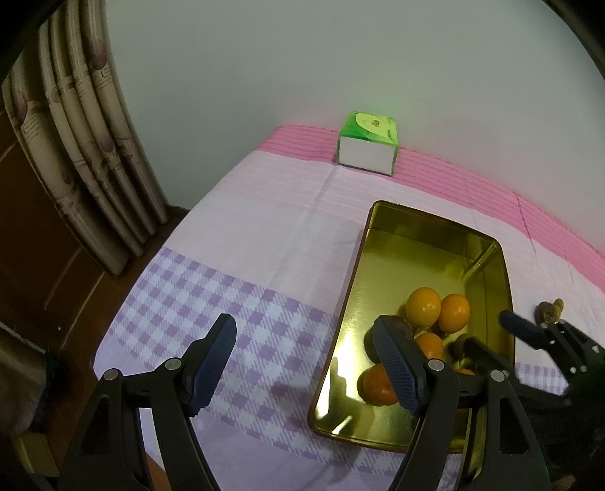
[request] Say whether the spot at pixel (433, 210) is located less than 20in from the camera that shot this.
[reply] Yes.
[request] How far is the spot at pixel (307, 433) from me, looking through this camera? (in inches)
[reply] It's about 6.0in away.
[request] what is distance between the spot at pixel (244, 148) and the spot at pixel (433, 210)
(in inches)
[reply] About 19.9in apart.
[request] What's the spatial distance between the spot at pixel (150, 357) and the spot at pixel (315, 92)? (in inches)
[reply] About 20.6in.
